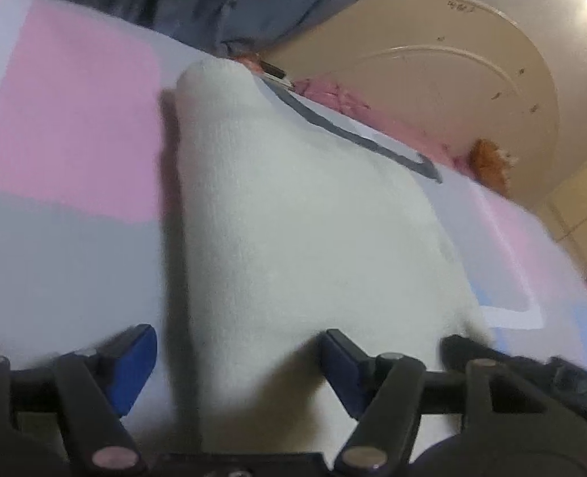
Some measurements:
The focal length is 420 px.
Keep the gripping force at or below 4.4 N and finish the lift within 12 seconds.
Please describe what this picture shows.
A gripper with blue-padded fingers reaches toward a cream cloth item lying on a pink, grey and white patterned surface, with a curved beige shape behind it.

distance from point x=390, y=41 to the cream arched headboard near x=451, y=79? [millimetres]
328

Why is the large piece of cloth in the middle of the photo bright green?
It isn't green; it's cream or off-white.

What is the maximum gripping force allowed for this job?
4.4 N

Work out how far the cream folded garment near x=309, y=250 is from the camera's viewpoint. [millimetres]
178

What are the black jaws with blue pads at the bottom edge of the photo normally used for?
Gripping and picking up objects

